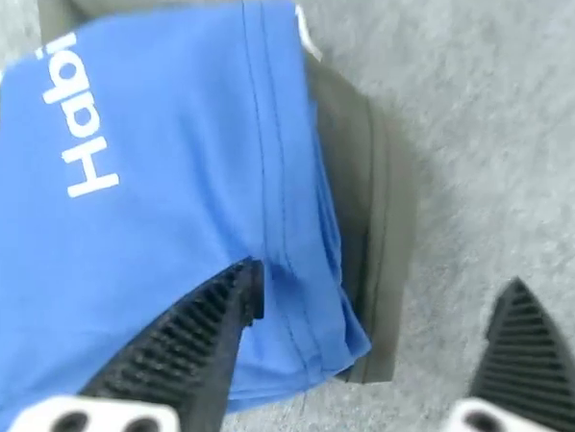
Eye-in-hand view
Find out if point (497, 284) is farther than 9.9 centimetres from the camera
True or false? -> true
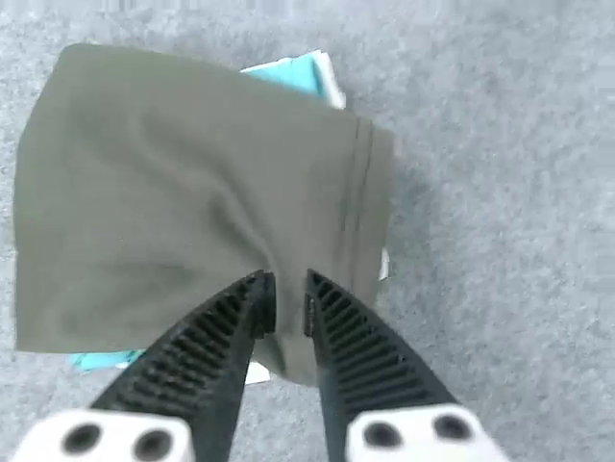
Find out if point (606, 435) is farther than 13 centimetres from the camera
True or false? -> true
